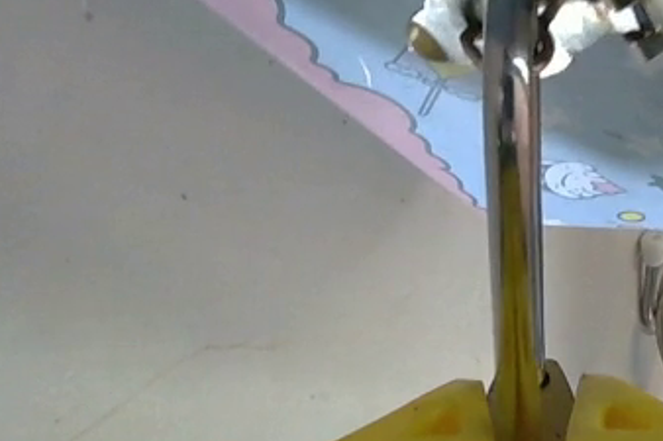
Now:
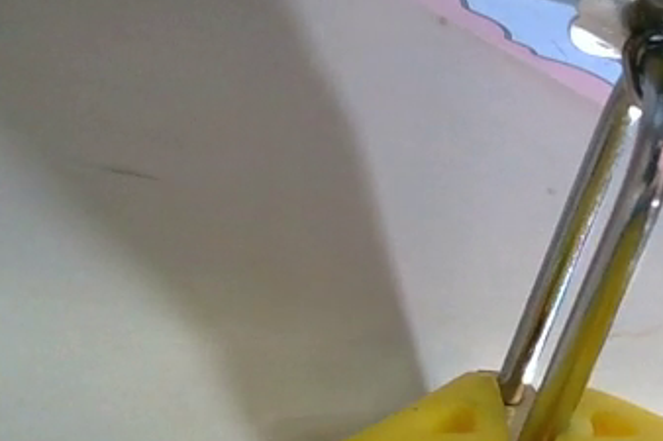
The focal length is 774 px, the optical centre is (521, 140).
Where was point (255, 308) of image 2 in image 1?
out of view
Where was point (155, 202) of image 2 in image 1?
out of view
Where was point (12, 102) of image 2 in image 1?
out of view
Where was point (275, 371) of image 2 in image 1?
out of view
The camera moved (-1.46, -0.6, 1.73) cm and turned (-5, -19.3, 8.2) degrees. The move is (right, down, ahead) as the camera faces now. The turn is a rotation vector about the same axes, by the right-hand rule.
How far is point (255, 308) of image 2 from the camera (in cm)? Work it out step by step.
In image 1: out of view, so can't triangulate
Depth by eye ≈ 9.6 cm
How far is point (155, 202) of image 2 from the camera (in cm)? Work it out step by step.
In image 1: out of view, so can't triangulate
Depth by eye ≈ 8.7 cm
